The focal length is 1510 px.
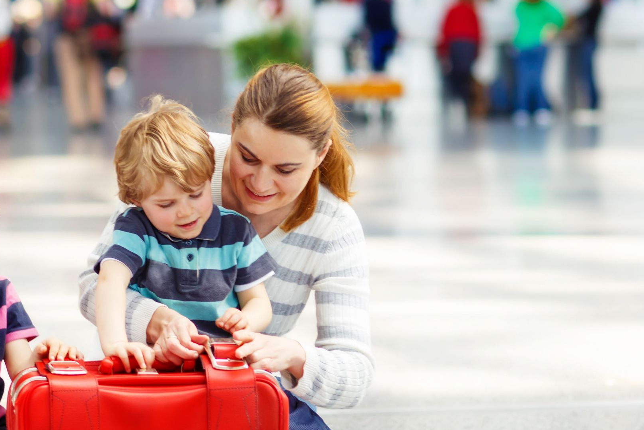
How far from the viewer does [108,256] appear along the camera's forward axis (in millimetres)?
3045

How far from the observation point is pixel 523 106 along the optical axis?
20.4 m

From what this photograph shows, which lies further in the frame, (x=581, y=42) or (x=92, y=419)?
(x=581, y=42)

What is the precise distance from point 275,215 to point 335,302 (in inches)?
9.1

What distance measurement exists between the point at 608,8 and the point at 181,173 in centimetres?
2118

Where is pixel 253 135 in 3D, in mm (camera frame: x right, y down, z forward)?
(-141, -162, 3092)

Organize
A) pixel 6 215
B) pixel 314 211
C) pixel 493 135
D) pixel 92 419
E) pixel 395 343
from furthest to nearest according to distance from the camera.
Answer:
pixel 493 135 > pixel 6 215 > pixel 395 343 > pixel 314 211 > pixel 92 419

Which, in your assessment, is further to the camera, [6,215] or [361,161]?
[361,161]

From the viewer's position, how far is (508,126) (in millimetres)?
18908

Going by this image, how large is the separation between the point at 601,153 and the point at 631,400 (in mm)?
9881

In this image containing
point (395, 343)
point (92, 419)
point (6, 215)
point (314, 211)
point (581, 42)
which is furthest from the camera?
point (581, 42)

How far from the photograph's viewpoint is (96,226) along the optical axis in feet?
27.6

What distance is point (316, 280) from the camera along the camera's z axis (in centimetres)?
331

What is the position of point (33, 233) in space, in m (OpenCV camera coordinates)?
(-1.56, 0.10, 8.11)

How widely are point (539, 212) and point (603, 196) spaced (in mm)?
1136

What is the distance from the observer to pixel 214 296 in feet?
10.2

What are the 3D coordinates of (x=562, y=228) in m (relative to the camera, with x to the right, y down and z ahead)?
(1.34, 0.08, 8.49)

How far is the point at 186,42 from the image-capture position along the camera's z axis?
22484 mm

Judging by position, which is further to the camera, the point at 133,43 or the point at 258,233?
the point at 133,43

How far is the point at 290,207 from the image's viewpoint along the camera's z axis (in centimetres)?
330

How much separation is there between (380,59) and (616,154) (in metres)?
6.94

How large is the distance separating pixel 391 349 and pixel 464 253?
2402 mm

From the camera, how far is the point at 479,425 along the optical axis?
4.15 meters
